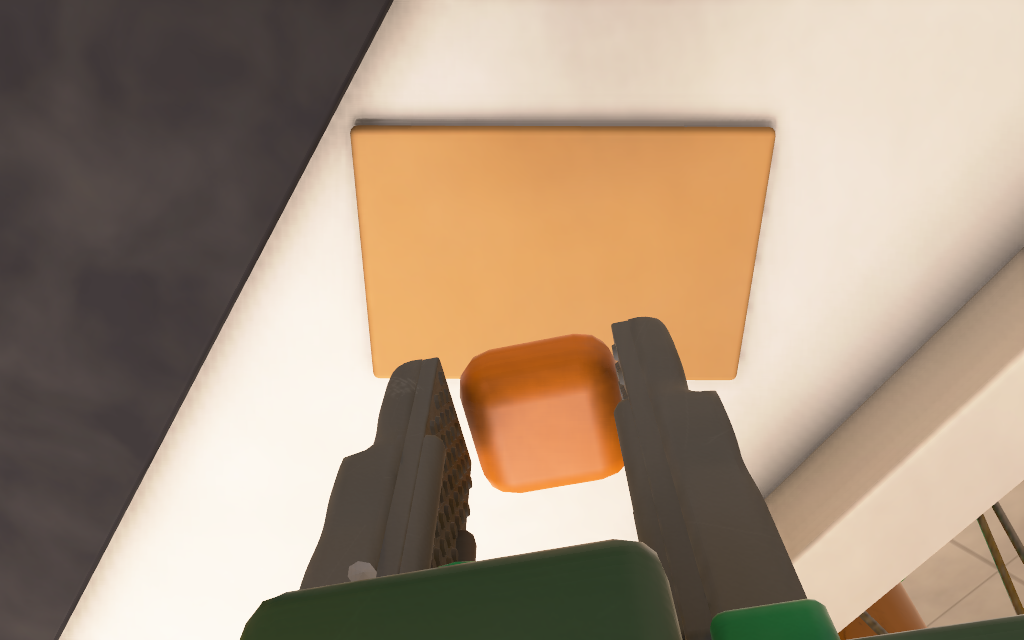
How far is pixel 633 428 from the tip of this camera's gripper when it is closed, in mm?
42

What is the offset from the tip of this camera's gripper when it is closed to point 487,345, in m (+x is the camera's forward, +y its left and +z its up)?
(0.105, 0.014, 0.007)

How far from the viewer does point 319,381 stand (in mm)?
275

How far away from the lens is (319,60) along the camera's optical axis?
210 millimetres

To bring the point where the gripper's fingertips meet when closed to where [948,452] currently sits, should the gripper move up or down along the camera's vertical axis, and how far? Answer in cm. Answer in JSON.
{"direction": "down", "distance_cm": 2.7}

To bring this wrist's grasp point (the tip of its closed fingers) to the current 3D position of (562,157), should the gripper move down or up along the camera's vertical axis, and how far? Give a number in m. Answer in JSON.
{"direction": "up", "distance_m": 0.066}

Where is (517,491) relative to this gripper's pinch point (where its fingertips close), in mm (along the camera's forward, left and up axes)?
(12, 4, -23)

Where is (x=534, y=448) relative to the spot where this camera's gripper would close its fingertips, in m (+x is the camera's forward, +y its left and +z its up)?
(0.005, 0.001, -0.012)

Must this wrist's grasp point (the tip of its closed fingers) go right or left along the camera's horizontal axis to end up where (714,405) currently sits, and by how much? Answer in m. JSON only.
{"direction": "right", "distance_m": 0.026}

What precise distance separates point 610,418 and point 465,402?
31 mm

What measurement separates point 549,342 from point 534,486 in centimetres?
3.3

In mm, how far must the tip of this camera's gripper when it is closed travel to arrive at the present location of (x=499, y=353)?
13

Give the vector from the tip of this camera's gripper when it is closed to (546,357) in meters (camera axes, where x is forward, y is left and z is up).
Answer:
(0.000, -0.002, 0.008)

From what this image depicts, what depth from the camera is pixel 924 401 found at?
0.826 feet

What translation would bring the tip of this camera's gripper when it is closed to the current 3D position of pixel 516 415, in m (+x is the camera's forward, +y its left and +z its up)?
(0.001, 0.004, -0.004)

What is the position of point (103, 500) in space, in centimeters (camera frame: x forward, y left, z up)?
(28.3, 15.4, -6.8)

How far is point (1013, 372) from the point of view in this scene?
0.231m

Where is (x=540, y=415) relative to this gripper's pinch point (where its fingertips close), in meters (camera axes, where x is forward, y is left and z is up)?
(0.001, -0.001, -0.004)

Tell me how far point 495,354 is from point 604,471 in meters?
0.035

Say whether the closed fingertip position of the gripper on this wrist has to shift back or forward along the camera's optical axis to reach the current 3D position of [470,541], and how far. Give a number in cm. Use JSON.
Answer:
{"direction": "back", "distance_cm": 2.0}
